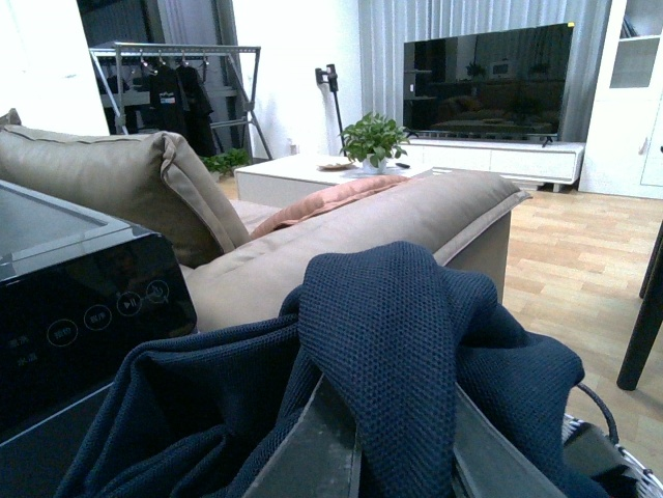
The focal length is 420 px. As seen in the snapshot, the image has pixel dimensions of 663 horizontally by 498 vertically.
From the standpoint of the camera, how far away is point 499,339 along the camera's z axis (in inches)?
4.02

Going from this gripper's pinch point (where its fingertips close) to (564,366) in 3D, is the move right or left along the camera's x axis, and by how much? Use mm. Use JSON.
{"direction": "right", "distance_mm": 46}

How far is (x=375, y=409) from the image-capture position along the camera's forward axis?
2.45 inches

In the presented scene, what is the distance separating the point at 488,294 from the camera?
3.75 inches

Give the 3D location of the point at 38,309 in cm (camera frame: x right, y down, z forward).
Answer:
(-19.9, 3.7, 27.9)

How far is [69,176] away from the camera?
2.565 ft

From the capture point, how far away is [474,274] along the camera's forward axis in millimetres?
99

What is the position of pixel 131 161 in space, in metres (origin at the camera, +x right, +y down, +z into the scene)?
(-0.333, -0.155, 0.683)

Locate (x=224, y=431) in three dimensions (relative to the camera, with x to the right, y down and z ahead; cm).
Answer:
(-2.8, 4.7, 10.9)

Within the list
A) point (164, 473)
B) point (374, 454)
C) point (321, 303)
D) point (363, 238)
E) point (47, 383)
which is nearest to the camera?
point (374, 454)

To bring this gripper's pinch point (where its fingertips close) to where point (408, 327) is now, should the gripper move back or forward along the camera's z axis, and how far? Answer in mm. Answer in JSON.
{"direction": "back", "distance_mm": 29}

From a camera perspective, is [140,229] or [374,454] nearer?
[374,454]

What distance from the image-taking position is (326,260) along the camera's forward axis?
9.1 cm

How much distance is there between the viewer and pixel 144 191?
0.687 m

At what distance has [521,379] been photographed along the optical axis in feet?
0.301

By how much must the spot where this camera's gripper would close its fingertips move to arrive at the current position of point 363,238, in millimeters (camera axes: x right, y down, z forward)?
(45, -47, 618)

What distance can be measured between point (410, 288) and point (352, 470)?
0.035m

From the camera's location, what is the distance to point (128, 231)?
33.7cm

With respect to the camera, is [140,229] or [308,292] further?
[140,229]

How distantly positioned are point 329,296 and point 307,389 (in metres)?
0.021

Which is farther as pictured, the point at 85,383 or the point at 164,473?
the point at 85,383

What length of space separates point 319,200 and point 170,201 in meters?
0.441

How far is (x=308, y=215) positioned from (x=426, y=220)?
33.4 centimetres

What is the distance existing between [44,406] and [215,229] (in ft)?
1.573

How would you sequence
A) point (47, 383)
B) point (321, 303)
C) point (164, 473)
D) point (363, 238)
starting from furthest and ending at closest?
point (363, 238) > point (47, 383) > point (164, 473) > point (321, 303)

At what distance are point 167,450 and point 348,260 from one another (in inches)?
2.77

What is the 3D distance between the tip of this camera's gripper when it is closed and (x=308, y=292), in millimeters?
25
